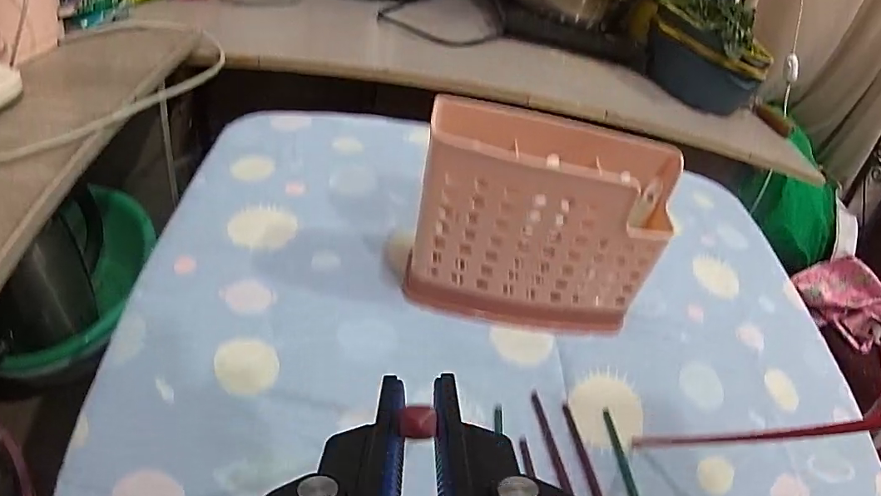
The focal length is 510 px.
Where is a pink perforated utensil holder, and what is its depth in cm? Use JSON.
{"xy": [543, 225], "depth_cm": 33.0}
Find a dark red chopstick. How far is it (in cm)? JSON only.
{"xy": [590, 477], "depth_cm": 30.1}
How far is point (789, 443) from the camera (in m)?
0.330
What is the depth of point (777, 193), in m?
0.863
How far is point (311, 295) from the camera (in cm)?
38.7
